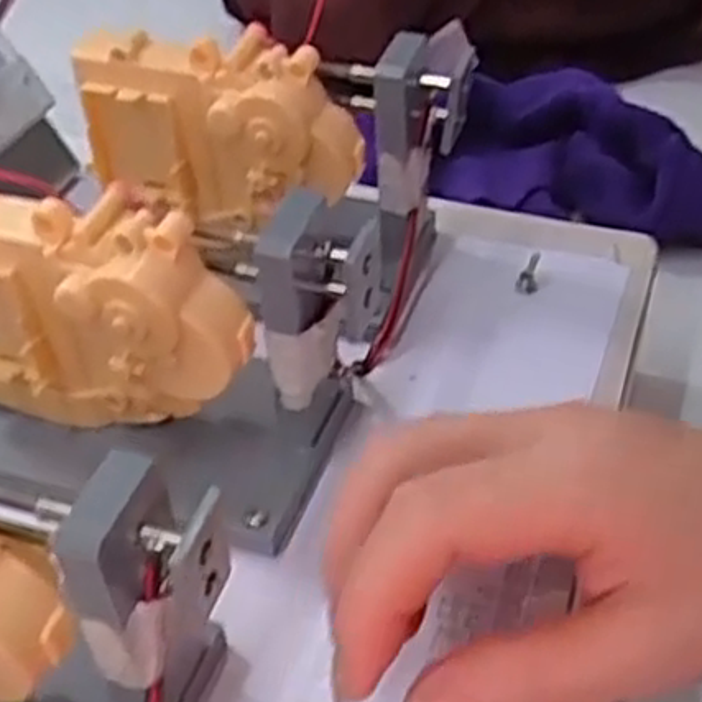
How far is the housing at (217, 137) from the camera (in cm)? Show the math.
Opposite edges: (87, 132), (361, 133)
Actual span ≈ 9.3 cm
Span in the image = √((361 - 87)² + (133 - 132)²) = 274 px
Focal length ≈ 1070 px
Depth = focal length × actual span / span in the image = 1070 × 9.3 / 274 = 36.3 cm
